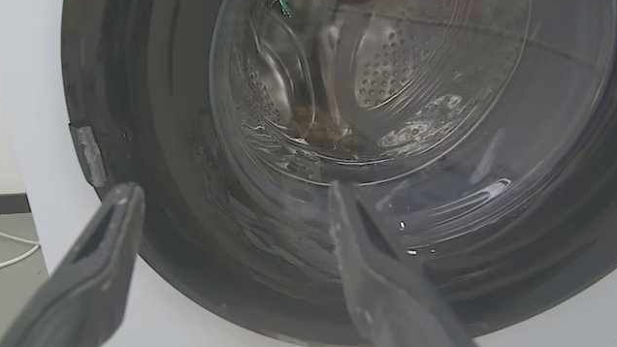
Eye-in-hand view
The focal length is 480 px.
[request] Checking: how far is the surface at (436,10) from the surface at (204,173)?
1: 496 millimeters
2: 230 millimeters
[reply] 2
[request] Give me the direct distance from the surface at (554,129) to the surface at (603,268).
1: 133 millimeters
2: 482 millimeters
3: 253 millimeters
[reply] 1
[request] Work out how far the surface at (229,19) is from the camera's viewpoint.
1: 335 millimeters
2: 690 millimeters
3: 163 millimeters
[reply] 1
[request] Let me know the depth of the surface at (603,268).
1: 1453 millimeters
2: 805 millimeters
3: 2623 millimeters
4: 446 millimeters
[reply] 4
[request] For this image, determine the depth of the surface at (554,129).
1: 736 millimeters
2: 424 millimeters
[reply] 2
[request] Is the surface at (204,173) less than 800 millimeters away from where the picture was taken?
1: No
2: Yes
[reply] 2
